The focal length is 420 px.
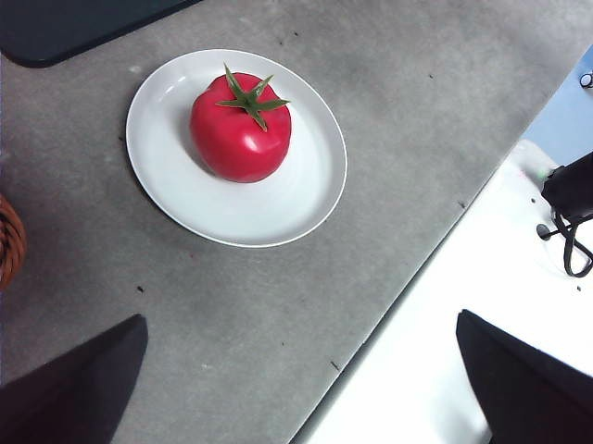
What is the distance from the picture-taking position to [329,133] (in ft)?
1.310

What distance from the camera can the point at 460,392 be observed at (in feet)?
1.199

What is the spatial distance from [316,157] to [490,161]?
0.219 metres

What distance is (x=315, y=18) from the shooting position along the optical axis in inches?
18.24

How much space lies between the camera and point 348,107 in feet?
1.426

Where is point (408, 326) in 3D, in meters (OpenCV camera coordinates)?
(0.092, 0.092, 0.370)

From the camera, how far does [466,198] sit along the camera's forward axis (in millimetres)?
448

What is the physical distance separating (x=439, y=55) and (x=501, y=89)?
94mm

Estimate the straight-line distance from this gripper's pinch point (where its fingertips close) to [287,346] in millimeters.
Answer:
214

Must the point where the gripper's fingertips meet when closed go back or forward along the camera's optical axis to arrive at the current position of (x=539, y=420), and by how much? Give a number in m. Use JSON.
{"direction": "back", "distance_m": 0.038}

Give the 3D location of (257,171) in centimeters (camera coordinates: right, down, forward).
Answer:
(-3.6, -4.0, 32.6)

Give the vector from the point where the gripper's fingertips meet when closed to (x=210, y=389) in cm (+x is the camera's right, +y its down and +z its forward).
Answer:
(-6.6, 8.8, 17.4)

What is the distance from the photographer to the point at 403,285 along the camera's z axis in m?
0.383

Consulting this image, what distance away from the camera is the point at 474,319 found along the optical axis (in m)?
0.113

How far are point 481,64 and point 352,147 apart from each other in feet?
0.818

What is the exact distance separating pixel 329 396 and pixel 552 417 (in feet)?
0.865

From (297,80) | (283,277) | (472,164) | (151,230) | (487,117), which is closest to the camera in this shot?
(151,230)

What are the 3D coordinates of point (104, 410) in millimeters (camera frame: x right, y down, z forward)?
(-47, 45, 100)

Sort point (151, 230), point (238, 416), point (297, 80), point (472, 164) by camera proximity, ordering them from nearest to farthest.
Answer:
1. point (238, 416)
2. point (151, 230)
3. point (297, 80)
4. point (472, 164)

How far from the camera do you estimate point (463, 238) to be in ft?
1.406

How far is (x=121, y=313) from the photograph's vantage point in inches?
11.55

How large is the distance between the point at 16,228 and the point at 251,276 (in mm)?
160

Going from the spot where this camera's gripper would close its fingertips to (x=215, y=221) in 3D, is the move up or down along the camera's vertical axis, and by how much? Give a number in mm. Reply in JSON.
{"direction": "up", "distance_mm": 30}

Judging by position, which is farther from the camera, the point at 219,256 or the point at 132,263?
the point at 219,256

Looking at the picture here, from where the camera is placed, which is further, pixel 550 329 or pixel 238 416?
pixel 550 329

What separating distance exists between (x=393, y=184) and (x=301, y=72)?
0.483 feet

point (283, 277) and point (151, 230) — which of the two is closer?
point (151, 230)
